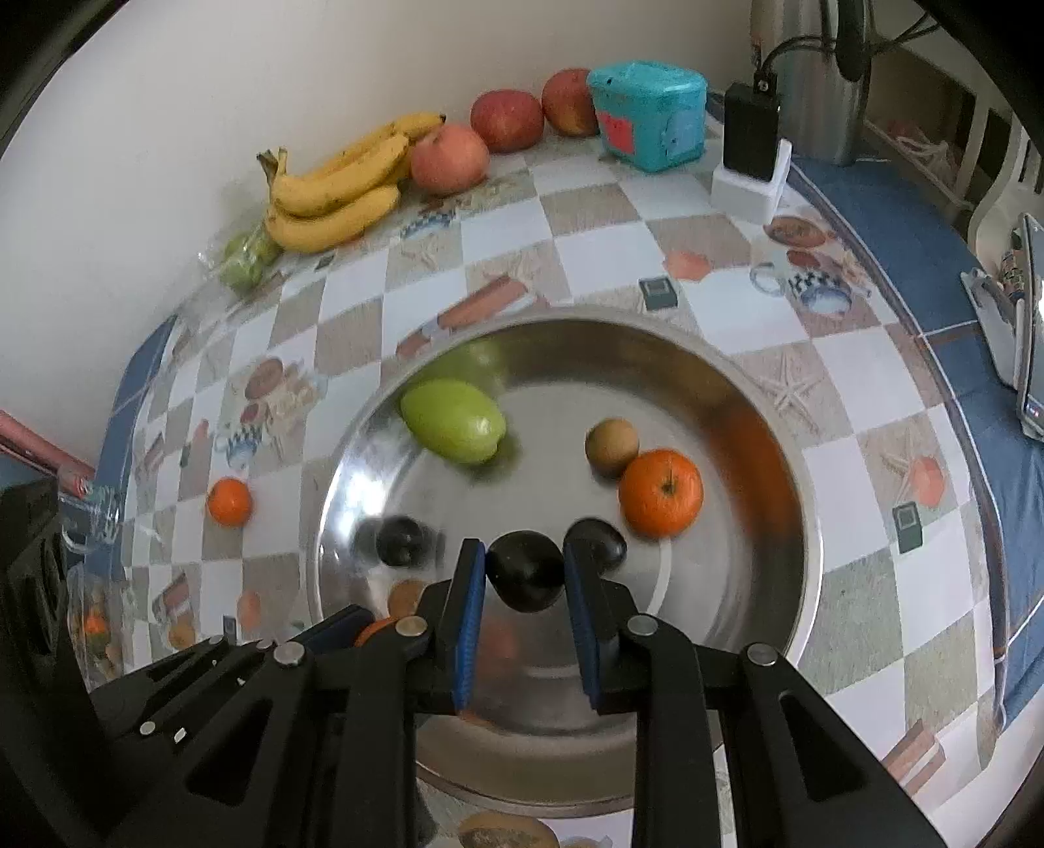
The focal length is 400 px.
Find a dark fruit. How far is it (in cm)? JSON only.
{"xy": [523, 560], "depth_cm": 12.2}
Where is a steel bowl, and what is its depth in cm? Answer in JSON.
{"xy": [741, 578], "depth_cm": 15.1}
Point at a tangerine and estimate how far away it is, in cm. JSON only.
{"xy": [661, 487], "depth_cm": 15.3}
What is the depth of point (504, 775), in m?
0.131
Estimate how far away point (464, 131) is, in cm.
26.9
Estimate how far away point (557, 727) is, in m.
0.152
